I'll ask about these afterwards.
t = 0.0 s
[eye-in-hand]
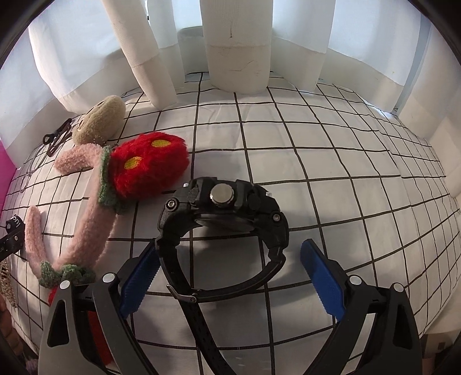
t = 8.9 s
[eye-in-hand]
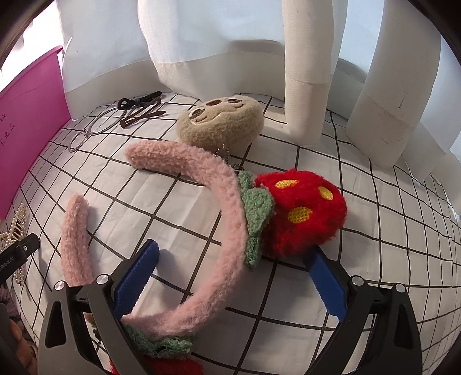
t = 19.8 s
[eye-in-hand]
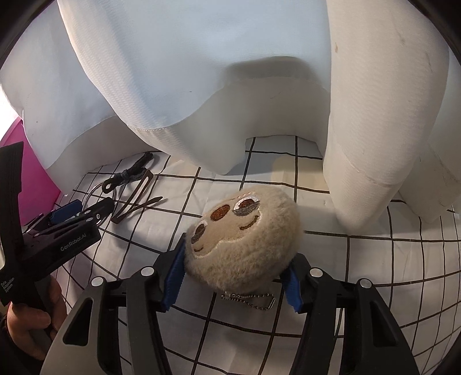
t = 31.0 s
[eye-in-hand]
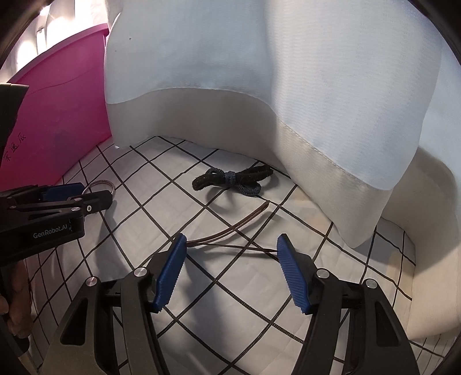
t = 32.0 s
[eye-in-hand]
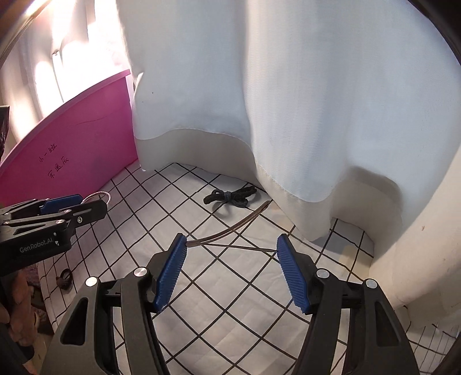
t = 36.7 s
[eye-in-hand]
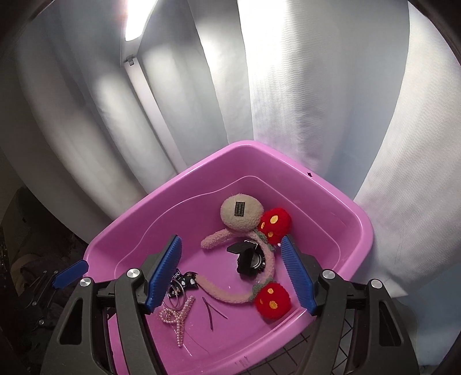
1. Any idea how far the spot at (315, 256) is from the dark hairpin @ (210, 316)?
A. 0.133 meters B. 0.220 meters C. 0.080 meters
B.
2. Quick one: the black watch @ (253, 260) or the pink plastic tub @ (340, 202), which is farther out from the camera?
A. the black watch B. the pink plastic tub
A.
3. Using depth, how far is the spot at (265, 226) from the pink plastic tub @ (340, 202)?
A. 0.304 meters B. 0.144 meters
B.
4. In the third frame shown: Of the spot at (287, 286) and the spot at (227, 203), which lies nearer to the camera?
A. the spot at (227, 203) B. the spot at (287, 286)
B.
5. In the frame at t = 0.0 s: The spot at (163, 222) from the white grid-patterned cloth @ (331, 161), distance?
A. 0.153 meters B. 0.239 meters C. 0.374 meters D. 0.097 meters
A.
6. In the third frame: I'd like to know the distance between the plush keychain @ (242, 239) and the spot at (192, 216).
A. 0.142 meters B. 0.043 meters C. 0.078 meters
C.
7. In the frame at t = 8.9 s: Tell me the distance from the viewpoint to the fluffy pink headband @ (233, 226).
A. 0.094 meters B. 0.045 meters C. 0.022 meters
A.
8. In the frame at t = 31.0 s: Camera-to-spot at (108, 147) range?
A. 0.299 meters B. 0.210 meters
B.
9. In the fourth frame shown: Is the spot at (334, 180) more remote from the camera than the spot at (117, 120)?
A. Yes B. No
B.
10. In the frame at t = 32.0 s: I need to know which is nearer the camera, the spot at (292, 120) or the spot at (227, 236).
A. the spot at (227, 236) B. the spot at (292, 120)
B.
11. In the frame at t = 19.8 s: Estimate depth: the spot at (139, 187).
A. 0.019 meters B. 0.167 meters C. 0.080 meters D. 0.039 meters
B.
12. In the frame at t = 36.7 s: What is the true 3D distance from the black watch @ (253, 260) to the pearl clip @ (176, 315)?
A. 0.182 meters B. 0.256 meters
A.
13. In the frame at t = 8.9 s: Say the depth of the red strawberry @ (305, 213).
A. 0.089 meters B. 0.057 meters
A.
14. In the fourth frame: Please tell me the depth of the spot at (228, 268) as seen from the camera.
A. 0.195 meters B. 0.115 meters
B.
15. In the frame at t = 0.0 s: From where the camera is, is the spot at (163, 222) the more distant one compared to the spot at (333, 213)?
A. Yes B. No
B.
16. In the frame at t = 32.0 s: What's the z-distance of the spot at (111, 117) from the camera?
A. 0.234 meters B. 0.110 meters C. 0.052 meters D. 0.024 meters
A.
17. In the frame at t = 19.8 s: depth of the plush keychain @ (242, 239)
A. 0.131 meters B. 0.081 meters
B.
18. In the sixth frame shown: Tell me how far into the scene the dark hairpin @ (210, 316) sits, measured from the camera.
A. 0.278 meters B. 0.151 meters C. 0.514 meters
A.
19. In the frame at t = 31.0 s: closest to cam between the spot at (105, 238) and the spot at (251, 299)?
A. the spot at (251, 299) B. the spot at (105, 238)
A.
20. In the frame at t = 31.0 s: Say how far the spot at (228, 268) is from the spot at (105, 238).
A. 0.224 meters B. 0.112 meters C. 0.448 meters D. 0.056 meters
B.
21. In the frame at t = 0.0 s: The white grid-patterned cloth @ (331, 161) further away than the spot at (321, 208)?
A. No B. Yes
B.
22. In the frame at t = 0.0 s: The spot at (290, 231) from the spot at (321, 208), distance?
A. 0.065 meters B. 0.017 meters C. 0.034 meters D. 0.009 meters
C.
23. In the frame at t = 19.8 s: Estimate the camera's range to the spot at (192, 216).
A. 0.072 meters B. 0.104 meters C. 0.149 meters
C.
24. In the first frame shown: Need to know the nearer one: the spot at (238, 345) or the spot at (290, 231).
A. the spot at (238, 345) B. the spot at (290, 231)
A.
